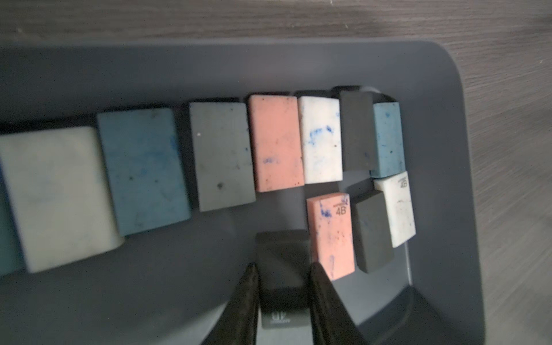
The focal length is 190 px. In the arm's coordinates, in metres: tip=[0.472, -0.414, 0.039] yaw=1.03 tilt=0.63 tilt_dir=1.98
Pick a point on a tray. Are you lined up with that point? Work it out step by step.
Tray: pixel (448, 149)
Going straight down, the gripper lands at: (281, 275)
Offset right in the image: about 0.101 m
Offset up in the image: about 0.061 m
Image right, in the arm's axes = (cos(yaw), sin(yaw)) = (cos(1.03), sin(1.03)) = (0.515, 0.857)
Image up, in the arm's axes = (-sin(yaw), cos(yaw)) = (-0.857, 0.515)
Move = offset right * image right + offset up * image up = 0.101 * (0.515, 0.857) + 0.061 * (-0.857, 0.515) = (0.000, 0.118) m
New position = tip + move = (0.472, -0.414) + (0.000, 0.118) = (0.472, -0.296) m
Length of the move = sqrt(0.000^2 + 0.118^2) = 0.118 m
Lined up (within 0.02 m)? 0.118 >= 0.02, so no
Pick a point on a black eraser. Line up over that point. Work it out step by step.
Black eraser: pixel (282, 254)
Going straight down, the gripper lands at: (281, 275)
Offset right in the image: about -0.004 m
Offset up in the image: about 0.015 m
Image right, in the arm's axes = (cos(yaw), sin(yaw)) = (cos(1.03), sin(1.03)) = (0.515, 0.857)
Image up, in the arm's axes = (-sin(yaw), cos(yaw)) = (-0.857, 0.515)
Move = offset right * image right + offset up * image up = -0.004 * (0.515, 0.857) + 0.015 * (-0.857, 0.515) = (-0.015, 0.004) m
New position = tip + move = (0.472, -0.414) + (-0.015, 0.004) = (0.457, -0.410) m
Length of the move = sqrt((-0.015)^2 + 0.004^2) = 0.016 m
Lined up already (within 0.02 m)? 0.016 < 0.02, so yes
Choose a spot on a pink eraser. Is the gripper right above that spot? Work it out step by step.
Pink eraser: pixel (330, 236)
Going straight down, the gripper lands at: (281, 275)
Offset right in the image: about 0.031 m
Offset up in the image: about 0.015 m
Image right, in the arm's axes = (cos(yaw), sin(yaw)) = (cos(1.03), sin(1.03)) = (0.515, 0.857)
Image up, in the arm's axes = (-sin(yaw), cos(yaw)) = (-0.857, 0.515)
Move = offset right * image right + offset up * image up = 0.031 * (0.515, 0.857) + 0.015 * (-0.857, 0.515) = (0.003, 0.034) m
New position = tip + move = (0.472, -0.414) + (0.003, 0.034) = (0.475, -0.380) m
Length of the move = sqrt(0.003^2 + 0.034^2) = 0.034 m
Lined up (within 0.02 m)? 0.034 >= 0.02, so no
